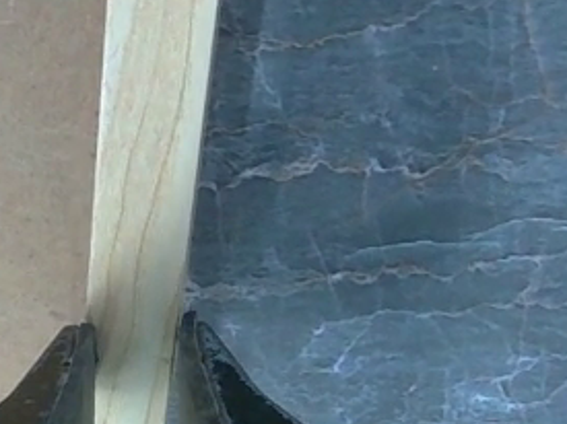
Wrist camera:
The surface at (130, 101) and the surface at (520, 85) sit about 5.9 centimeters from each other.
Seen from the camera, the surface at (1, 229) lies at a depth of 14.6 centimeters.
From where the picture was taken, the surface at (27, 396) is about 10.3 centimeters away.
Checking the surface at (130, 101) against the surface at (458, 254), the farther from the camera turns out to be the surface at (458, 254).
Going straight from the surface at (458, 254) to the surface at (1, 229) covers 7.7 centimeters.
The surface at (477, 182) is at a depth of 14.9 centimeters.
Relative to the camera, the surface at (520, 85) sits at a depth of 14.2 centimeters.
